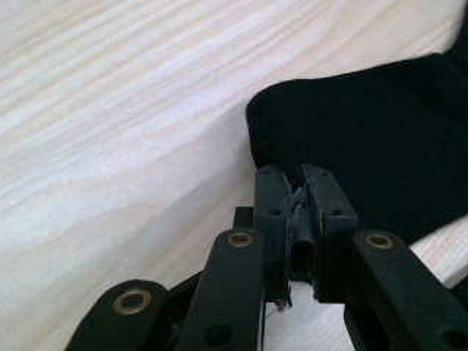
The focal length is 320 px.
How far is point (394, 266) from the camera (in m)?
0.064
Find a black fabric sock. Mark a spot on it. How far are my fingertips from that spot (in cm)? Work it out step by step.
Where the fingertips would meet: at (291, 196), depth ≈ 11.4 cm
Black fabric sock: at (432, 129), depth ≈ 15.8 cm
Ahead = object depth - fingertip depth = 15.8 - 11.4 = 4.4 cm
Right of the fingertips ≈ 7.4 cm
Down from the fingertips ≈ -3.1 cm
Distance = √(ahead² + right² + down²) = √(4.4² + 7.4² + (-3.1)²) = 9.2 cm
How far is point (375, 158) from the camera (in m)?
0.140
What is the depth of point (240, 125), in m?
0.135
